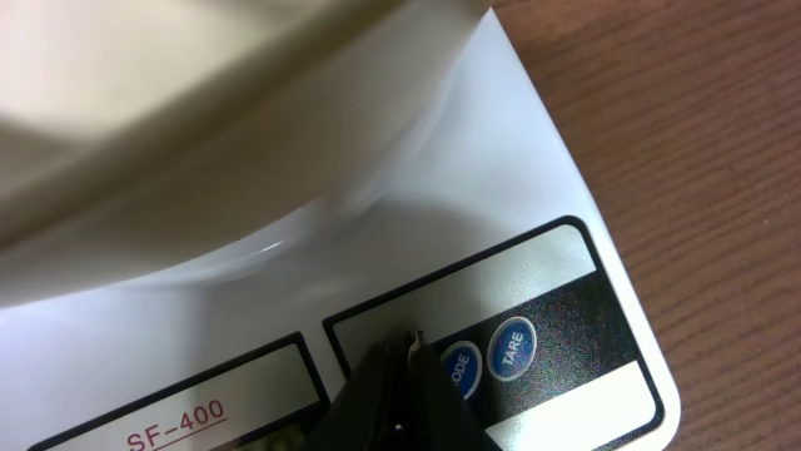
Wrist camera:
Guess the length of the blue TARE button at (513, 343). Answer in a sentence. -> Physically, the blue TARE button at (513, 343) is about 0.6 inches in length.
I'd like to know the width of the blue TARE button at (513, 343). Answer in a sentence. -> A grasp on the blue TARE button at (513, 343) requires a jaw opening of about 0.4 inches.
